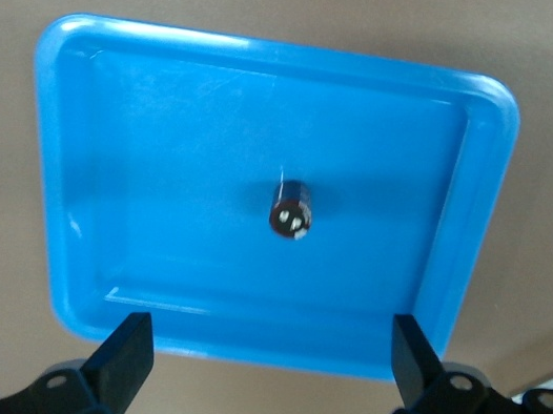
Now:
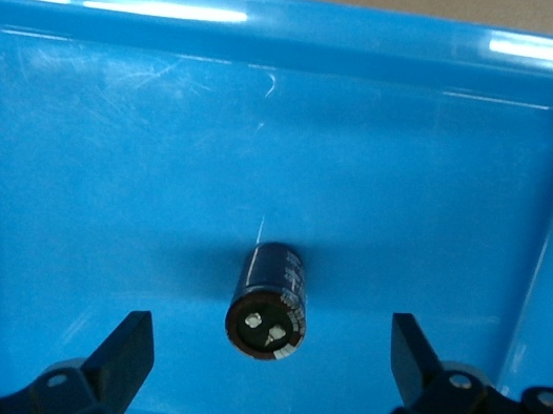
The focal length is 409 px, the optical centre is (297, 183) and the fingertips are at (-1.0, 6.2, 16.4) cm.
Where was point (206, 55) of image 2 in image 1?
[255, 71]
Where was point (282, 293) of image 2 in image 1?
[299, 201]
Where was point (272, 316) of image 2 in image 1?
[294, 213]
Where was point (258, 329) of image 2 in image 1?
[286, 220]
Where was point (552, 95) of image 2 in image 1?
[450, 96]
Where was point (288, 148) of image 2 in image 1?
[301, 124]
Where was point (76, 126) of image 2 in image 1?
[179, 110]
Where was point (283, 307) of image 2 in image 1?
[300, 209]
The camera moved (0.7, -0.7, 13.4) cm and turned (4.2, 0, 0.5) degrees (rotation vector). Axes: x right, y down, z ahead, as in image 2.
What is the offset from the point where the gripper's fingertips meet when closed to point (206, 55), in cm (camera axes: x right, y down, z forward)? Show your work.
Match in image 1: (255, 71)
Lens distortion: small
Corrected for the turn = (255, 71) rotated by (-4.2, 0, -0.5) degrees = (255, 103)
Shift in x = 255 - 206 = 49 px
Pixels from centre = 255 - 297 = -42 px
Depth = (focal length * move right - pixels from centre * move ahead) / shift = (409 * 0.7 - (-42) * 13.4) / 49 = (286.3 - (-562.8)) / 49 = 849.1 / 49 = 17.3 cm
Right of the camera = (x - centre x) * depth / focal length = (206 - 297) * 17.3 / 409 = -3.8 cm
Down from the camera = (y - centre y) * depth / focal length = (55 - 183) * 17.3 / 409 = -5.4 cm
Offset = (right, down, depth) - fingertips = (-3.8, -5.4, 17.3) - (-1.0, 6.2, 16.4) = (-2.8, -11.6, 0.9) cm
Between the fingers? no
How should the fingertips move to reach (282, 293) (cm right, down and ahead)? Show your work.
Match in image 1: (299, 201)
Lens distortion: small
Corrected for the turn = (299, 201) rotated by (-4.2, 0, -0.5) degrees = (299, 231)
Shift in y = 231 - 293 = -62 px
Pixels from centre = 231 - 183 = 48 px
Depth = (focal length * move down - pixels from centre * move ahead) / shift = (409 * (-0.7) - 48 * 13.4) / (-62) = (-286.3 - 643.2) / (-62) = -929.5 / (-62) = 15.0 cm
Right of the camera = (x - centre x) * depth / focal length = (282 - 297) * 15.0 / 409 = -0.6 cm
Down from the camera = (y - centre y) * depth / focal length = (293 - 183) * 15.0 / 409 = 4.0 cm
Offset = (right, down, depth) - fingertips = (-0.6, 4.0, 15.0) - (-1.0, 6.2, 16.4) = (0.4, -2.2, -1.4) cm
Between the fingers? no
